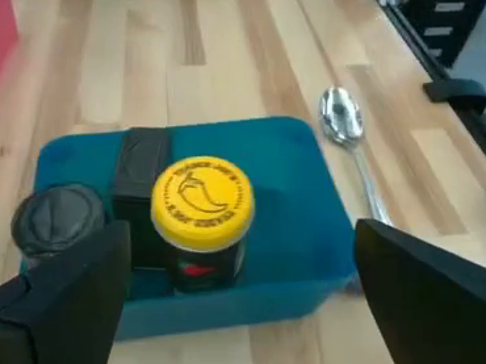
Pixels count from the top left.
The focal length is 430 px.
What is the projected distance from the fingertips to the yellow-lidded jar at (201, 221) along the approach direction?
78 millimetres more.
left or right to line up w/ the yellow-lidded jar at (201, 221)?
Hmm, left.
